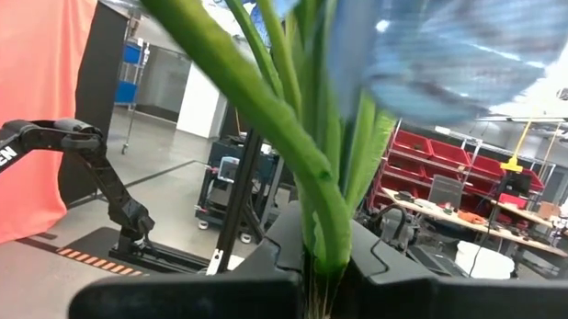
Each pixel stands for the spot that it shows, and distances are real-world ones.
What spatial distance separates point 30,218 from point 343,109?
2710mm

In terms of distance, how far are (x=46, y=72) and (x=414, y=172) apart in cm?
407.1

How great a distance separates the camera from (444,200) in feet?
11.625

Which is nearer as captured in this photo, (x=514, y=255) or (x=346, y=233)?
(x=346, y=233)

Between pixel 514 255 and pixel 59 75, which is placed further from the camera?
pixel 514 255

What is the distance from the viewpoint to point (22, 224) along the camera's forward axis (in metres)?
2.003

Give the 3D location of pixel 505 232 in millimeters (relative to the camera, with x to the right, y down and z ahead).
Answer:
(2398, 785, 3173)

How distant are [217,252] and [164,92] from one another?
5242 mm

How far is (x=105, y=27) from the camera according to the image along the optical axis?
7.729 feet

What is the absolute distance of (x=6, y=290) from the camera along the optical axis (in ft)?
5.088

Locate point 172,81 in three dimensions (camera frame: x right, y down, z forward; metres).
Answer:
(-2.015, -1.407, 5.338)

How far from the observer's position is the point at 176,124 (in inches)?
216.95

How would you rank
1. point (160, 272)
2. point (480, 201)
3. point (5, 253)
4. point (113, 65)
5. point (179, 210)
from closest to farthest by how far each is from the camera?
point (160, 272)
point (5, 253)
point (113, 65)
point (179, 210)
point (480, 201)

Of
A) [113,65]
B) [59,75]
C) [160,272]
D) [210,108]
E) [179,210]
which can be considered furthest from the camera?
[210,108]

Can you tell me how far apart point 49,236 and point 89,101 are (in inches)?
42.70

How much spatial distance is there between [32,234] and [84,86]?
1150 millimetres

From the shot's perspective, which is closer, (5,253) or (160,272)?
(160,272)

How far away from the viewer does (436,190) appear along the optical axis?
3589mm

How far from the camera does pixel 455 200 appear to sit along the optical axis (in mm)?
3538

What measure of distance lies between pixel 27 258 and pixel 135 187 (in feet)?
5.199

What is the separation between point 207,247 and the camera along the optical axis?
2566 millimetres

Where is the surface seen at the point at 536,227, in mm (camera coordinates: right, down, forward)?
(2915, 787, 3393)

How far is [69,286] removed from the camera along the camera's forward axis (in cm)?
169.3
